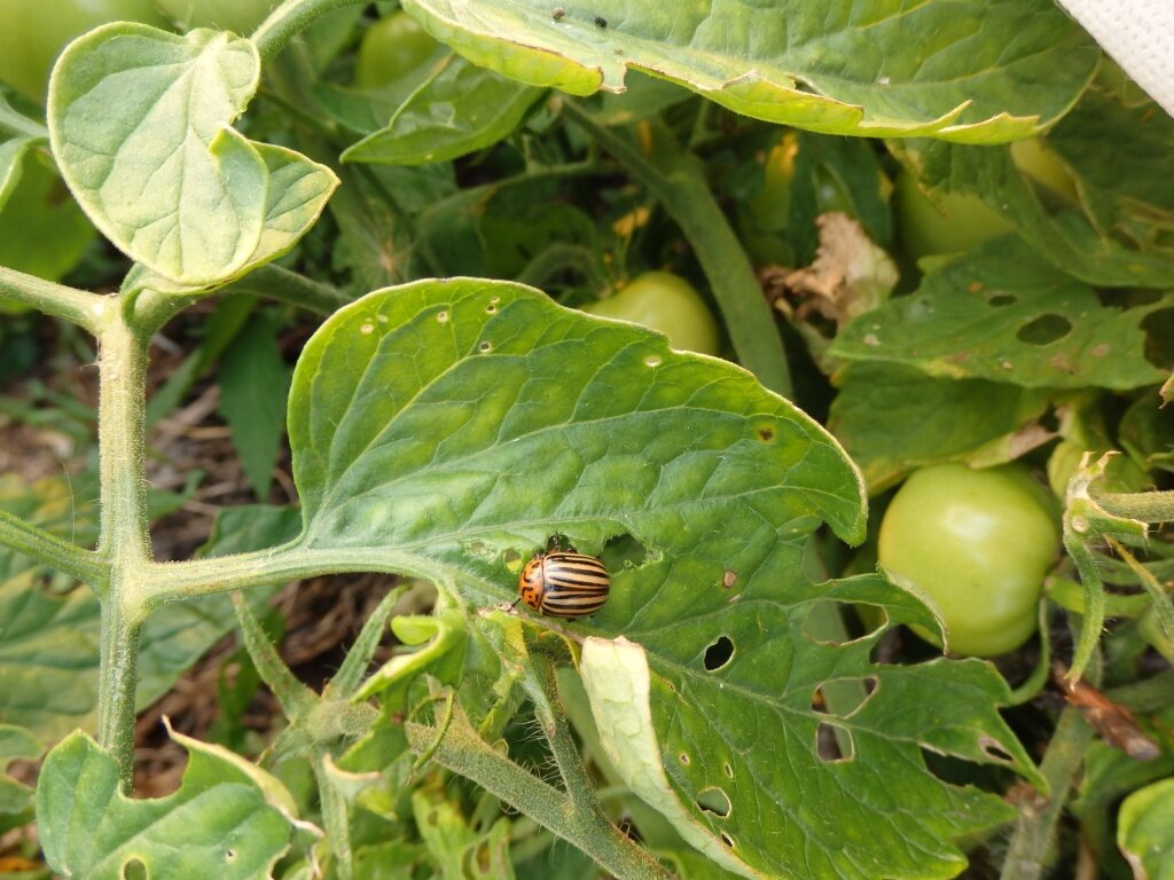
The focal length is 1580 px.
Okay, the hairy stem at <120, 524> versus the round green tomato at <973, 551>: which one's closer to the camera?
The hairy stem.

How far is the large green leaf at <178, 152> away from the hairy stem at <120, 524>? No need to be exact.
4 cm.

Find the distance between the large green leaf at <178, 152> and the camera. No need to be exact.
17 cm.

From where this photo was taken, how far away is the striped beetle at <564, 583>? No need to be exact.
18 cm.

